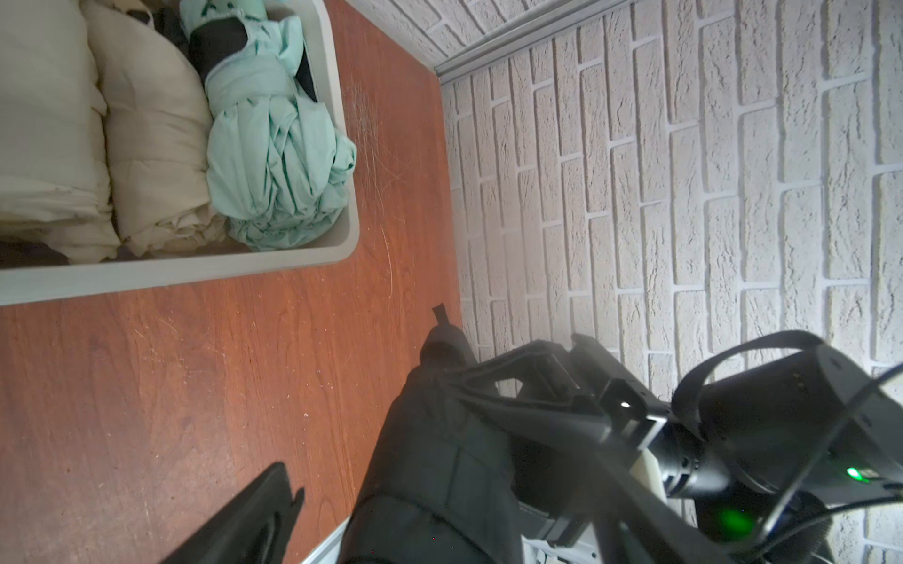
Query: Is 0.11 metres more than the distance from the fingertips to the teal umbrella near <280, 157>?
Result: Nope.
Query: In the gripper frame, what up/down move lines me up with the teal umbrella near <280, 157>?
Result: 0.066 metres up.
